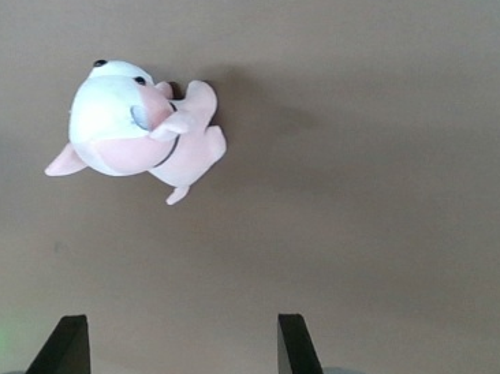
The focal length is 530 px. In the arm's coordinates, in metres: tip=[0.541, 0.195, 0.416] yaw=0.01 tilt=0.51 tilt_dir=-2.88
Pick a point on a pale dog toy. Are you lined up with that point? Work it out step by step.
Pale dog toy: pixel (129, 128)
Spot straight below the gripper: (402, 115)
Error right in the image ≈ -0.211 m
Error up in the image ≈ 0.000 m
Image right, in the arm's axes = (cos(yaw), sin(yaw)) = (cos(0.01), sin(0.01)) = (1.000, 0.010)
Image up, in the arm's axes = (-sin(yaw), cos(yaw)) = (-0.010, 1.000)
Move = error right × image right + error up × image up = -0.211 × (1.000, 0.010) + 0.000 × (-0.010, 1.000) = (-0.211, -0.002) m
New position = tip + move = (0.541, 0.195) + (-0.211, -0.002) = (0.330, 0.193) m
Length of the move = √((-0.211)² + (-0.002)²) = 0.211 m
Lined up (within 0.02 m)? 0.211 ≥ 0.02, so no
